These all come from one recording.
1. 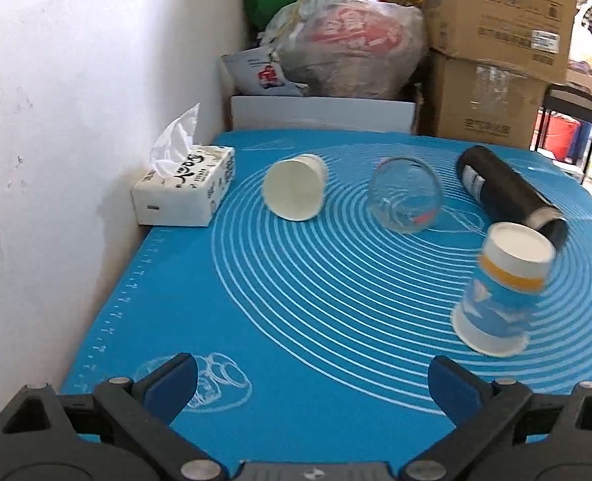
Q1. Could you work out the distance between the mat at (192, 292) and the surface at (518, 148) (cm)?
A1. 77.8 centimetres

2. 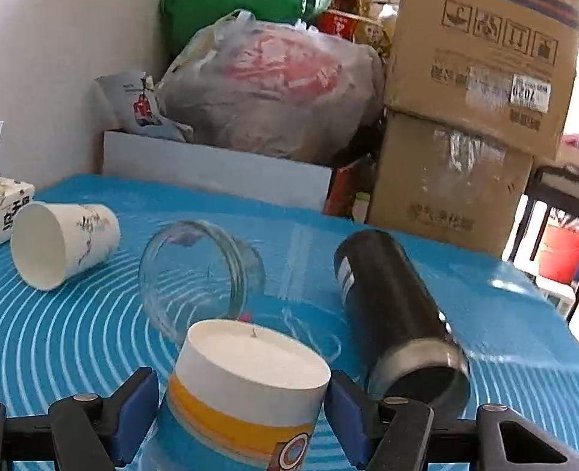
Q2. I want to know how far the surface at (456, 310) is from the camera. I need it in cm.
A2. 43.4 centimetres

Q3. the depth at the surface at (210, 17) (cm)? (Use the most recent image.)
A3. 75.0 centimetres

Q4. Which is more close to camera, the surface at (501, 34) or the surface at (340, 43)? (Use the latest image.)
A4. the surface at (501, 34)

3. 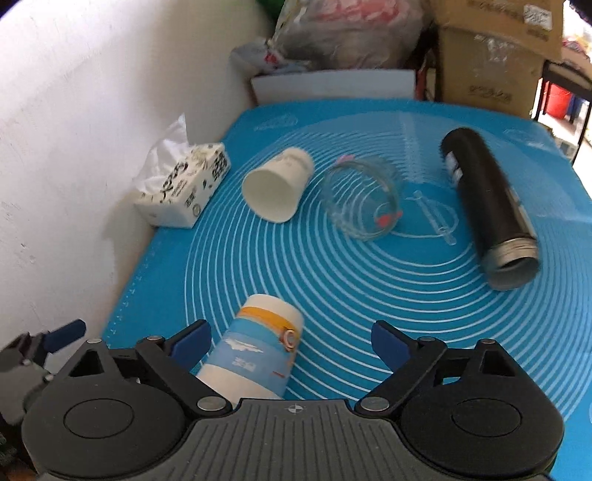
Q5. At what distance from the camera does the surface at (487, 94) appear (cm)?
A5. 42.3 centimetres

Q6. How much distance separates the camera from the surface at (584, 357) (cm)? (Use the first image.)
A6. 24.4 centimetres

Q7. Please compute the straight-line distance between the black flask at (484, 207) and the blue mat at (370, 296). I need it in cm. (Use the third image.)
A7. 14.1 centimetres

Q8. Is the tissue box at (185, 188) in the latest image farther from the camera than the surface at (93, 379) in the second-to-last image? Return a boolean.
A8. true

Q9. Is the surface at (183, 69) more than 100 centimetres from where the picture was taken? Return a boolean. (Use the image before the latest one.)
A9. false

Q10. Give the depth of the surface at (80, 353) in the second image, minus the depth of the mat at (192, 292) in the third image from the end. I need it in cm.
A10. -6.8 centimetres

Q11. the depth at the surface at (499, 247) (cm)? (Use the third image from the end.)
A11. 23.3 centimetres

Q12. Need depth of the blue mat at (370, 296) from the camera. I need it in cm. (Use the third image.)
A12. 24.7 centimetres

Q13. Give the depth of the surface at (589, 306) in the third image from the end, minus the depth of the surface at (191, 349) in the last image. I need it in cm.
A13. 18.4 centimetres

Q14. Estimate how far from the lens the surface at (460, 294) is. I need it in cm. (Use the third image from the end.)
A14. 32.2 centimetres

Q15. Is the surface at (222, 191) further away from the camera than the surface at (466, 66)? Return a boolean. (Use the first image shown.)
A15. false

